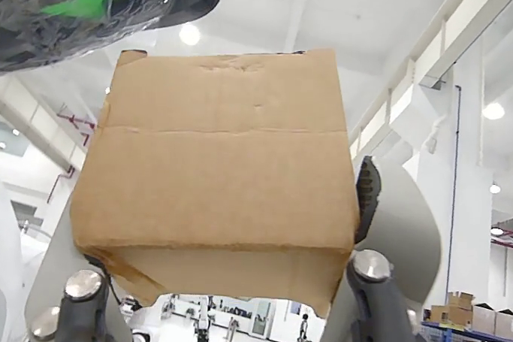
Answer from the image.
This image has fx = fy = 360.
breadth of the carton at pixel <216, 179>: 79 mm
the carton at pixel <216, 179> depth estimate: 105 mm
